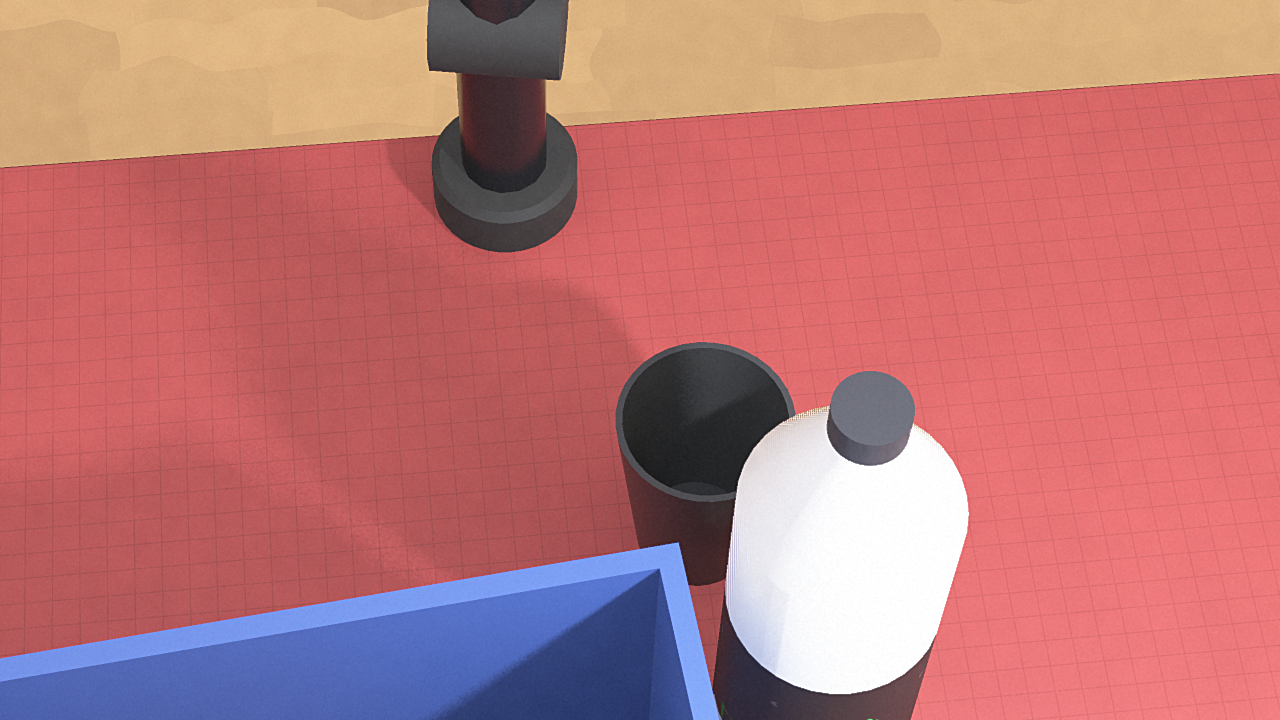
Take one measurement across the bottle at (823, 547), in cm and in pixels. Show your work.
Physical span ≈ 8.5 cm
Edge pixels: (731, 536), (956, 565)
Apparent span = √((956 - 731)² + (565 - 536)²) = 227 px
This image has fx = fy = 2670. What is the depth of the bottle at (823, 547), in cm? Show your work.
Distance from the camera = focal length × physical span / apparent span = 2670 × 8.5 / 227 = 100.0 cm
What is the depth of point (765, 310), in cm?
131.9
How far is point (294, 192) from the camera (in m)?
1.347
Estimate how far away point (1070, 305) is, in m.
1.325
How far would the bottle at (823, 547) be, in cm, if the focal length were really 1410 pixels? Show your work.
Distance from the camera = focal length × physical span / apparent span = 1410 × 8.5 / 227 = 52.8 cm
